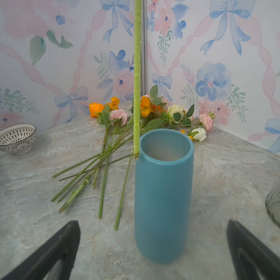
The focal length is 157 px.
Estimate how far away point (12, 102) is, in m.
0.55
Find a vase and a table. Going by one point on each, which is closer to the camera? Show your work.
Vase: at (163, 206), depth ≈ 19.9 cm
Table: at (232, 181), depth ≈ 42.6 cm
Depths: 19.9 < 42.6
Closer to the camera: vase
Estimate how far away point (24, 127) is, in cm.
52.8
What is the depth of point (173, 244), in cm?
25.0
